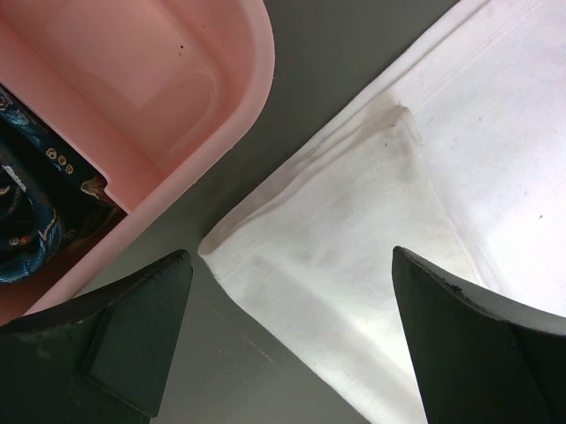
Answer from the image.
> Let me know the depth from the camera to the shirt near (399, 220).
around 19.0 cm
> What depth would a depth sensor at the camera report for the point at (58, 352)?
around 6.6 cm
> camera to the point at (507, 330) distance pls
around 6.8 cm
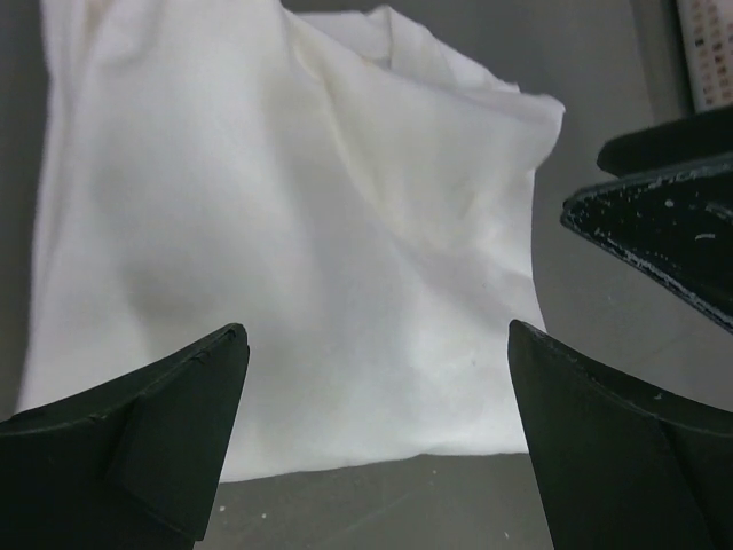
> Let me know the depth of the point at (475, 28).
around 29.2 cm
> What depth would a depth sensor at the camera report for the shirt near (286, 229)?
around 18.6 cm
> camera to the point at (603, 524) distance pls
around 8.5 cm
